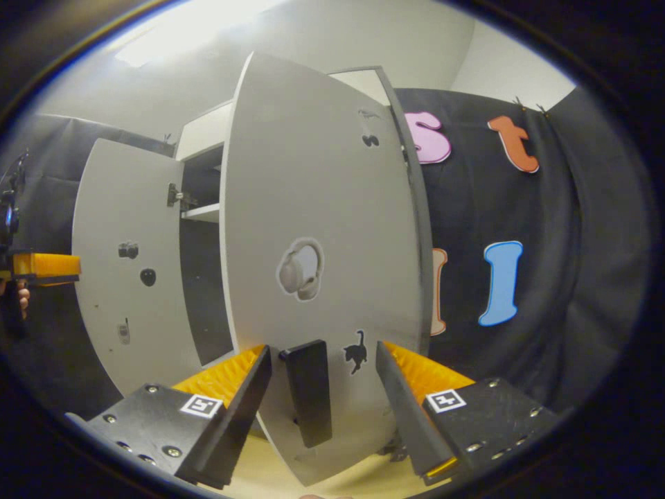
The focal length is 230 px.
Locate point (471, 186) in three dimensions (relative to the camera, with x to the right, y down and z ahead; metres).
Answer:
(0.414, -0.211, 0.544)

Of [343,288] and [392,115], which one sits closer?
[343,288]

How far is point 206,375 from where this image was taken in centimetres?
8.6

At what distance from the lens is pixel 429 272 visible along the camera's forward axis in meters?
0.282

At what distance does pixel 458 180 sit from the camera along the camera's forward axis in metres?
0.554

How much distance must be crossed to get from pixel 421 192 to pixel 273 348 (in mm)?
278

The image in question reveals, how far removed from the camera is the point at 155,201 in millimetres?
355

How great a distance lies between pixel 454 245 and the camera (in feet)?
1.862

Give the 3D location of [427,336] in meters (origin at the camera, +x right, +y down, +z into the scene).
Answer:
(0.139, 0.142, 0.281)

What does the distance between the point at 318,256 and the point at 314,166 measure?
0.085 metres

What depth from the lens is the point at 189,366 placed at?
376 mm

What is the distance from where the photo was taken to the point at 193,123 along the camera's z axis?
0.426 meters

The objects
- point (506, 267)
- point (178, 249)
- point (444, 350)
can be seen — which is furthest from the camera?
point (444, 350)

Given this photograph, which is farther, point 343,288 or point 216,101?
point 216,101

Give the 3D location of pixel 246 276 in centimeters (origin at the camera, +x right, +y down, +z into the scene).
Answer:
(-5.3, 1.9, 12.8)

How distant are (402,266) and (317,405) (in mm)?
192

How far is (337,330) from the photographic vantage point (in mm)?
178

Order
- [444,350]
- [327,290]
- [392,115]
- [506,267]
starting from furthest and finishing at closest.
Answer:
[444,350]
[506,267]
[392,115]
[327,290]

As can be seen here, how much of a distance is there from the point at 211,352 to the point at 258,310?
52.3 cm

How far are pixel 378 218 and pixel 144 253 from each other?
0.433m

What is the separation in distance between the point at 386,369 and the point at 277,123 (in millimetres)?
215

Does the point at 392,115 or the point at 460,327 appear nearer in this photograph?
the point at 392,115

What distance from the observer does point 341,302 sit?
183 mm
